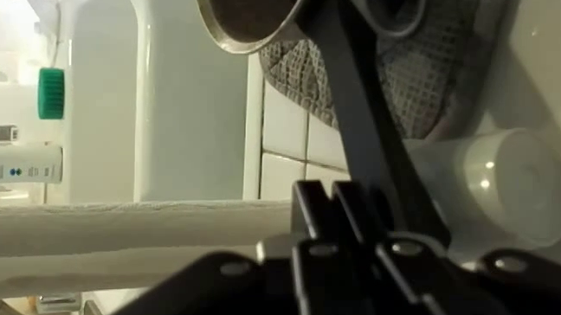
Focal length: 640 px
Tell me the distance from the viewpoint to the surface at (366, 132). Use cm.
21.5 cm
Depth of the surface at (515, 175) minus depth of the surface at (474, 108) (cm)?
-5.2 cm
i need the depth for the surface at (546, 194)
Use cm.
20.7 cm
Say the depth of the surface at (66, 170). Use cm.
119.2 cm
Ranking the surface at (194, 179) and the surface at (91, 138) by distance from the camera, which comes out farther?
the surface at (91, 138)
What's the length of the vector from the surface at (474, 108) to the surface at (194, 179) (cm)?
61.6 cm
